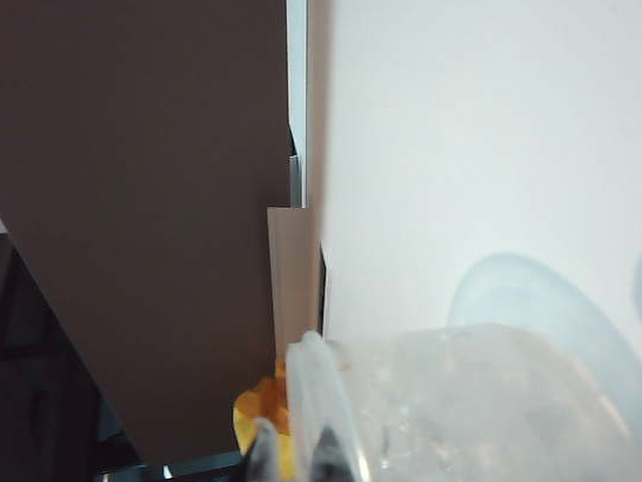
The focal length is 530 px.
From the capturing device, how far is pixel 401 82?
10.54 inches

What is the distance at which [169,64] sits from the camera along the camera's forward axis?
19.61 inches

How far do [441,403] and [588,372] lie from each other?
4.2 cm

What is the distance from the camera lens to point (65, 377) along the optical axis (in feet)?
15.459

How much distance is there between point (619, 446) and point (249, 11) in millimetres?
447

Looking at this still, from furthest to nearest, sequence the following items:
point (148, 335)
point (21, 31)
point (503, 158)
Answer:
point (148, 335), point (21, 31), point (503, 158)

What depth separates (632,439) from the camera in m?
0.130

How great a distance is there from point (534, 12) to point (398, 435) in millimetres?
121

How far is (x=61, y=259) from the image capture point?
0.656m

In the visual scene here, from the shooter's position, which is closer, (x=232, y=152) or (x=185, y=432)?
(x=232, y=152)

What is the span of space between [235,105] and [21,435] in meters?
4.103

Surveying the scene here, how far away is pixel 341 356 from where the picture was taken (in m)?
0.158

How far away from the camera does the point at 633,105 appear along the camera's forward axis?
0.379 feet

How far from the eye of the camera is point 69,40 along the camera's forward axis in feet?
1.535

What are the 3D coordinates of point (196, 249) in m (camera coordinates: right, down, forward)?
(-0.157, 0.011, 0.689)

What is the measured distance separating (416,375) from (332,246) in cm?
38.5

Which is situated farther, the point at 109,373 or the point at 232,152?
the point at 109,373

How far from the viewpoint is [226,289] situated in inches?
29.85

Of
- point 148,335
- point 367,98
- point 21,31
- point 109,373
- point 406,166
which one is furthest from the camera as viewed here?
point 109,373

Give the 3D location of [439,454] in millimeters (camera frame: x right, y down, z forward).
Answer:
(28, 51, 129)

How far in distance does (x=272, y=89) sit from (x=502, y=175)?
0.399 metres

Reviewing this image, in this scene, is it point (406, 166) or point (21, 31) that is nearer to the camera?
point (406, 166)

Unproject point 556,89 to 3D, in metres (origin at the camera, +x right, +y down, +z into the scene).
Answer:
(0.064, -0.041, 0.142)
